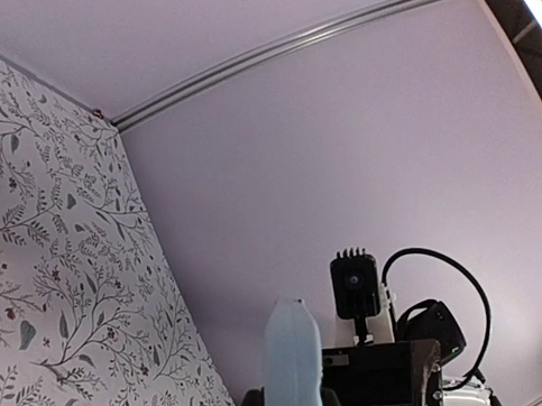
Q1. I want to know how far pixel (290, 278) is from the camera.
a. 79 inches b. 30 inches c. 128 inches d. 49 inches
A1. b

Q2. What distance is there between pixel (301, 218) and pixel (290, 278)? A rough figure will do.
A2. 5 inches

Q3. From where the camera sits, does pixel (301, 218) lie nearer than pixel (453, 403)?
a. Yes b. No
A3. b

